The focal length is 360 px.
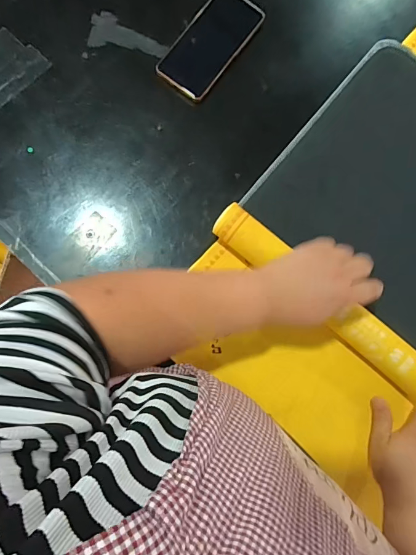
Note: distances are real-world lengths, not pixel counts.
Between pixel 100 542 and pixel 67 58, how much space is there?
22.78 inches

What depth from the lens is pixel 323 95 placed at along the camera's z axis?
52.3cm

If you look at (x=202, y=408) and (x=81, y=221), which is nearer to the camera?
(x=202, y=408)

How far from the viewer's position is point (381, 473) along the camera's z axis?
41.9cm

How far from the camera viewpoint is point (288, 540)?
0.607ft

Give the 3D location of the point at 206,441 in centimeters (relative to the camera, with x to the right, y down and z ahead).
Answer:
(-0.1, 9.4, 20.0)

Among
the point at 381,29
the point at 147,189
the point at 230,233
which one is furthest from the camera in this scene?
the point at 381,29

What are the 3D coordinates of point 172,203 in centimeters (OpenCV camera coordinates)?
(-4.8, -10.1, 49.3)

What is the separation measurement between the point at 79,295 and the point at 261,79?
41.4cm

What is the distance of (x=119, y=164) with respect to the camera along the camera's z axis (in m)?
0.50

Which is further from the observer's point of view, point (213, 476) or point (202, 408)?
point (202, 408)

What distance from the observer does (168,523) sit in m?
0.15

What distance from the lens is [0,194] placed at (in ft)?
1.57

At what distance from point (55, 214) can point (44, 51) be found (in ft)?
0.77

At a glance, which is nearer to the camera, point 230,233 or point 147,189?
point 230,233

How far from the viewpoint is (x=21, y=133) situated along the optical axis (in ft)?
1.62

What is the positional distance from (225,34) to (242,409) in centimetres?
51.6

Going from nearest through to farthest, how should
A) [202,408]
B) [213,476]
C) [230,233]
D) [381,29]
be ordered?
[213,476] < [202,408] < [230,233] < [381,29]

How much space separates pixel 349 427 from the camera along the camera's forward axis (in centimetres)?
46.7

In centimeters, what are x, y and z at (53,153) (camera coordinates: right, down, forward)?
(-21.0, -16.8, 49.3)

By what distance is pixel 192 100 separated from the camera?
51.2cm

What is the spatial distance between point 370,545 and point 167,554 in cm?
19.2

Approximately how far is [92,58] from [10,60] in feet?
0.36
